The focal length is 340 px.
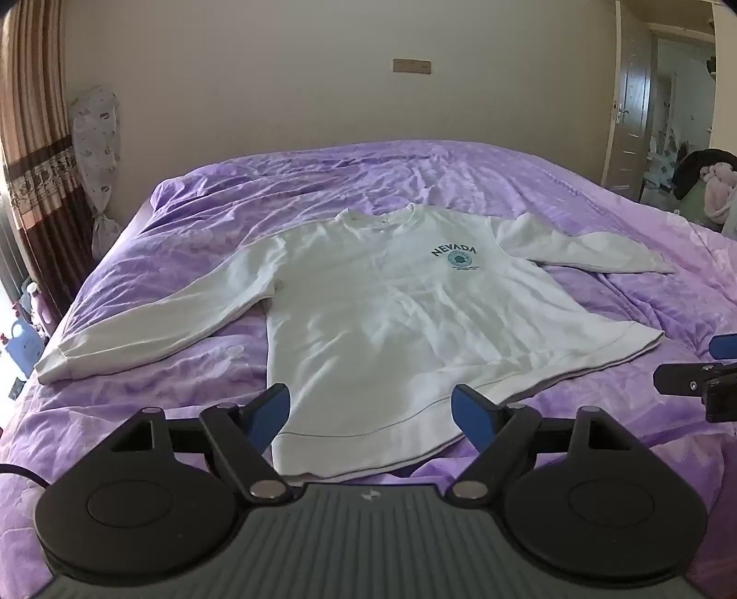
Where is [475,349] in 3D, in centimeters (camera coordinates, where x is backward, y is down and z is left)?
(-44.8, 6.0, -14.6)

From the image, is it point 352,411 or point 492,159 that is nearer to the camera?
point 352,411

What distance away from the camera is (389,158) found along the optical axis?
4.094ft

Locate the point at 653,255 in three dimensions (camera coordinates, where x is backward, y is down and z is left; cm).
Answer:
(-64.9, -13.5, -74.5)

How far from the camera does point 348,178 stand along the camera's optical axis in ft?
3.505

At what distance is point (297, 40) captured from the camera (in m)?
1.559

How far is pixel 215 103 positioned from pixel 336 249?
175.0cm

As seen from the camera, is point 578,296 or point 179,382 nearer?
point 179,382

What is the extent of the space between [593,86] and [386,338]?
2952mm

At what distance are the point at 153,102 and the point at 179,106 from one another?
19.5cm

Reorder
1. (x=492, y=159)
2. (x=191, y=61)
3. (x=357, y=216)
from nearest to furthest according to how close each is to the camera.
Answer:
(x=357, y=216) → (x=492, y=159) → (x=191, y=61)

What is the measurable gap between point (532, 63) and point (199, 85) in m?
2.301

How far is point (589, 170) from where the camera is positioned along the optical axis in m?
2.374

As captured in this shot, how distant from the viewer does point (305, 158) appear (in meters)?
1.215

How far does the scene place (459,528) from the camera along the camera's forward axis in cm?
4.9

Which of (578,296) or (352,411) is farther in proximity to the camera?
(578,296)

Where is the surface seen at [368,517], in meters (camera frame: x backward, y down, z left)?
(-0.053, 0.039, 0.000)

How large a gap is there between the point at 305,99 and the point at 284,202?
4.546ft

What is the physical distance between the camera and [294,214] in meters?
0.812

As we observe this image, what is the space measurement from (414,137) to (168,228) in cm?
185.1

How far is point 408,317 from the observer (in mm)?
515

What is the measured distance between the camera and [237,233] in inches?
28.38

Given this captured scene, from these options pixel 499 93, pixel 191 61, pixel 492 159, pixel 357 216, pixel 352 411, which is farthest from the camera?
pixel 499 93
